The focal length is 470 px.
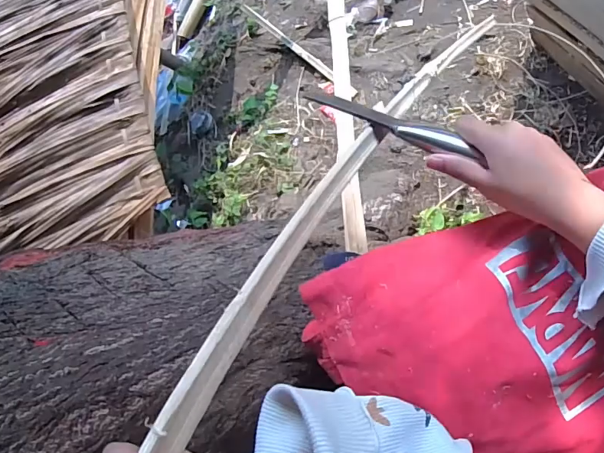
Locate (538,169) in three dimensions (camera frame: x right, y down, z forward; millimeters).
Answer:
(184, -51, 340)

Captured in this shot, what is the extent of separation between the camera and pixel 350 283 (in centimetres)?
39.4

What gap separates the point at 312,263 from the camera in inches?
23.90

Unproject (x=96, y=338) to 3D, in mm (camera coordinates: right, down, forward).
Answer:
(-148, 71, 304)

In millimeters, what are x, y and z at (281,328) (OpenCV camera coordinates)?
(-23, 103, 477)

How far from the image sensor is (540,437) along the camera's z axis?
0.335 meters

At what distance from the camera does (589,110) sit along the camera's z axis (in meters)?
0.879

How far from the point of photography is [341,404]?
263mm

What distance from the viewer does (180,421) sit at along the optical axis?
8.14 inches

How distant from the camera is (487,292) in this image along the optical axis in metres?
0.364

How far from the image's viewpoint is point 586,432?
322mm

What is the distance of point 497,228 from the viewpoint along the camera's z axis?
0.410 meters
